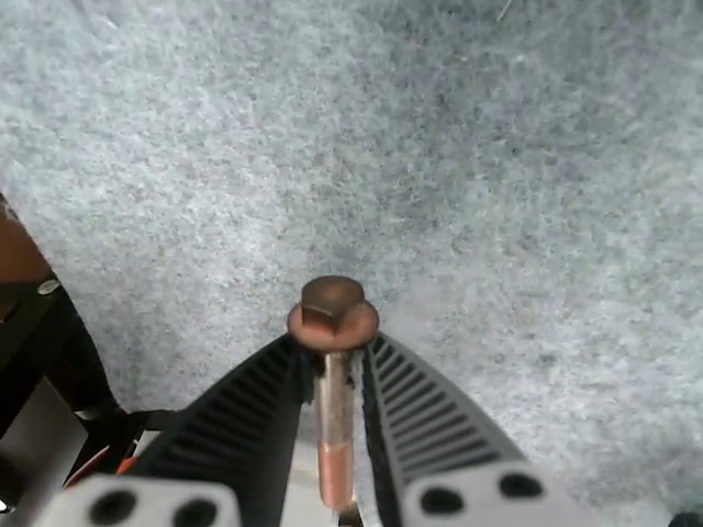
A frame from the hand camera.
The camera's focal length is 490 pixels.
What's the range from the camera to the copper bolt @ <333, 313>? Write numbers in words.
Eleven centimetres.
depth from camera for the spot at <85, 316>
Write numbers in words.
Nineteen centimetres.
Tell me the distance from the viewpoint to the spot at <560, 391>. Write numbers in words.
Twenty centimetres.
For this image, is the camera closer to the spot at <162, 24> or not, when compared with the spot at <75, 497>?
No.
Could you tell me how far apart the spot at <560, 391> and the copper bolt @ <333, 313> really are? Write numbers in words.
Thirteen centimetres.
